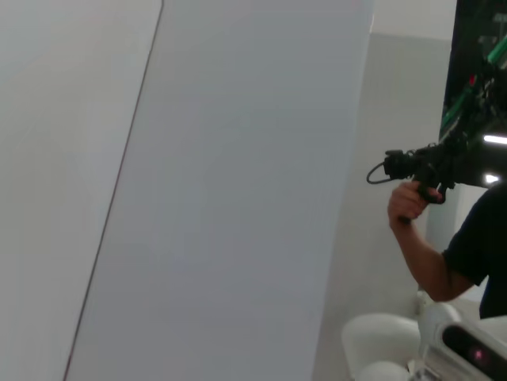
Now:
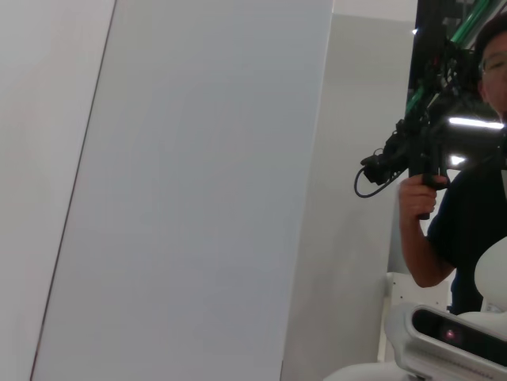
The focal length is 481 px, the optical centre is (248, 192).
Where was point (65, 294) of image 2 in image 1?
[100, 301]
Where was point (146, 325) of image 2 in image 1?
[177, 335]
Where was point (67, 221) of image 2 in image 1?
[105, 230]
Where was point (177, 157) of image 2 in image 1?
[211, 172]
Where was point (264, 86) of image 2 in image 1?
[299, 105]
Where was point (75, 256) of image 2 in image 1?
[111, 265]
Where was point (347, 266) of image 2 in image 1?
[376, 285]
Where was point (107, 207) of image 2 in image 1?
[143, 219]
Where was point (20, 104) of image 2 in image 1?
[68, 119]
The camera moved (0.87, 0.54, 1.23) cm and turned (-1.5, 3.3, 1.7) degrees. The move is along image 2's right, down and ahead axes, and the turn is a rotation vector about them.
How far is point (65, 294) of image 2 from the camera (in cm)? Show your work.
Same point in image 1: (100, 301)
Lens distortion: small
Corrected for the turn = (100, 301) rotated by (1.5, -3.3, -1.7) degrees = (73, 295)
Shift in x = 73 − 65 = 8 px, too small to triangulate
Depth ≈ 77.9 cm
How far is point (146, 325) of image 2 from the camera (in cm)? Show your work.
Same point in image 1: (177, 335)
Lens distortion: small
Corrected for the turn = (177, 335) rotated by (1.5, -3.3, -1.7) degrees = (153, 325)
Shift in x = 153 − 146 = 7 px, too small to triangulate
Depth ≈ 77.2 cm
